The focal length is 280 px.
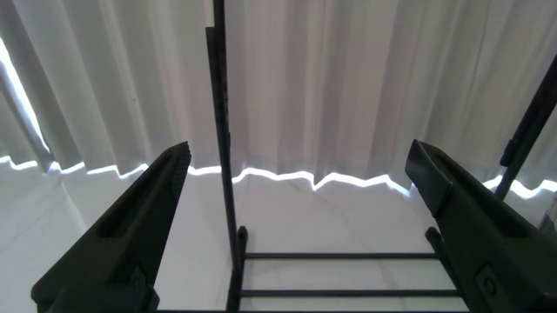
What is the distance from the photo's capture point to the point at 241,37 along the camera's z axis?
41.97 inches

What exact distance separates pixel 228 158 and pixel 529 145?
697mm

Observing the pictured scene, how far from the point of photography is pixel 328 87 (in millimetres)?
1154

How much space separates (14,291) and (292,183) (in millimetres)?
1039

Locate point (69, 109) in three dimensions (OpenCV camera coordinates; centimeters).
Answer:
(-89.4, -21.4, 121.1)

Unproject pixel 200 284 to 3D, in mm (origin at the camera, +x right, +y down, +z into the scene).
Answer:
(-241, 402, 901)

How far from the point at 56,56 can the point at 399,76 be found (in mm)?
1352

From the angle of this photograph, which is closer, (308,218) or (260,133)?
(308,218)

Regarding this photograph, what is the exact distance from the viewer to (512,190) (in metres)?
1.322

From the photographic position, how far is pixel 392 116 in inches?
47.52

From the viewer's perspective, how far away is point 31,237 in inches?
40.89

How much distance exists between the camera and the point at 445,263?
95.4 cm

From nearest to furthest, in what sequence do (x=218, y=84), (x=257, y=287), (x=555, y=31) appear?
(x=218, y=84) < (x=257, y=287) < (x=555, y=31)

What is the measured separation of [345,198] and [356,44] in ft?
2.091

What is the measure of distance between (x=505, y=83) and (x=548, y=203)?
61.7cm

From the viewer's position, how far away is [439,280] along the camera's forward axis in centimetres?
91.7

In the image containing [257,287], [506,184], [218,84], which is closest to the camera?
[218,84]

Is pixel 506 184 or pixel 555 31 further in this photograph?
pixel 555 31

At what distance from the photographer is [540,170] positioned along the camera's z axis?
4.231 ft

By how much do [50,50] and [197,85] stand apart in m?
0.576

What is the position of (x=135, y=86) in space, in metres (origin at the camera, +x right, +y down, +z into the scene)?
(-0.577, -0.298, 1.153)

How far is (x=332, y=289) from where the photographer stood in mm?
889

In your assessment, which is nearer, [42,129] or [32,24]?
[32,24]
